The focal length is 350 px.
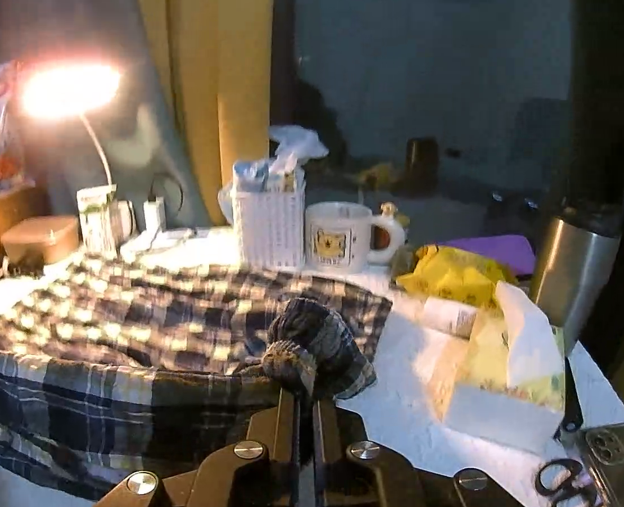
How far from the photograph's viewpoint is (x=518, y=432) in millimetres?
203

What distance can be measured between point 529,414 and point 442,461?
0.075 metres

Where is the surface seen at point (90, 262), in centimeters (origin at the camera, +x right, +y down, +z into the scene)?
(-35.8, 0.5, 47.3)

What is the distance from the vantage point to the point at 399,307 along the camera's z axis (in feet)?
1.313

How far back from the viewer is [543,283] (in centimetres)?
28.7

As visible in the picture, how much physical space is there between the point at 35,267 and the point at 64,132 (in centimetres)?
24.8

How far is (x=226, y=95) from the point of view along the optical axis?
17.74 inches

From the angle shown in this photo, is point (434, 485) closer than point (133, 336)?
Yes

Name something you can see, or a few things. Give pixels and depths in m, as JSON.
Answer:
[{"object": "tissue box", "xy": [498, 372], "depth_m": 0.217}, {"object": "lamp", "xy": [67, 89], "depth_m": 0.365}]

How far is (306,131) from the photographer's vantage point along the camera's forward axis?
0.536 meters

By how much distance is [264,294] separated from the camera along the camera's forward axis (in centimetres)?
38.5

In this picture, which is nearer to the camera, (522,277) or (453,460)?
(453,460)

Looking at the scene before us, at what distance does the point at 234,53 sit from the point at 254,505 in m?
0.500

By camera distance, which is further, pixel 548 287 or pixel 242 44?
pixel 242 44

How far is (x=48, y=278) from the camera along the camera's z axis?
438 millimetres

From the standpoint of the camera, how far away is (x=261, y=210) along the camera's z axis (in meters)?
0.456

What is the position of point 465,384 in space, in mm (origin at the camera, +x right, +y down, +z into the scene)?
(113, 93, 219)

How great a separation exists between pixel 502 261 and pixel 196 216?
1.672 feet
